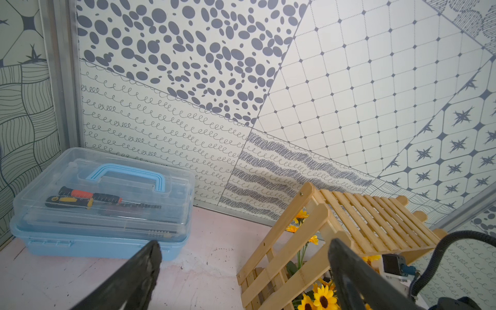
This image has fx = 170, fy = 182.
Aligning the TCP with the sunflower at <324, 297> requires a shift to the right.
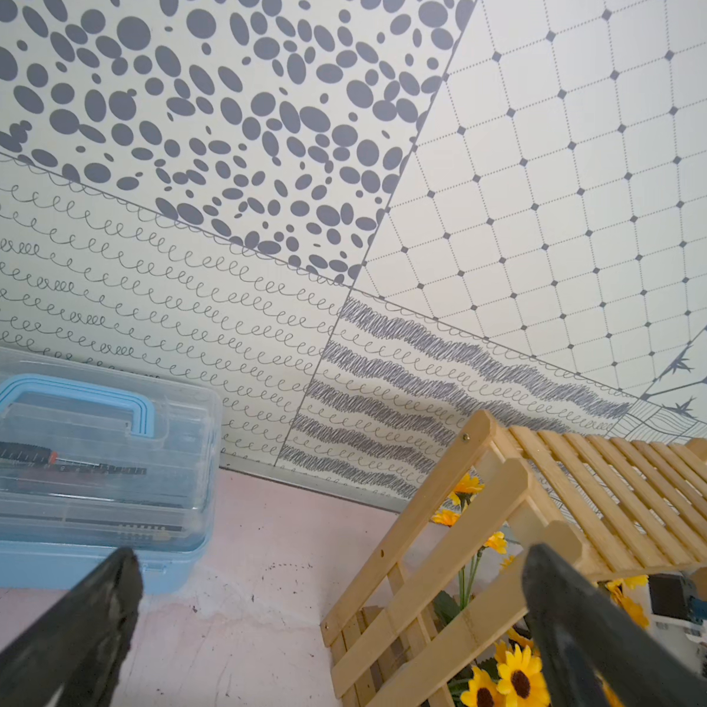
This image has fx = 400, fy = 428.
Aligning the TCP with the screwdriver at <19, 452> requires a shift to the left.
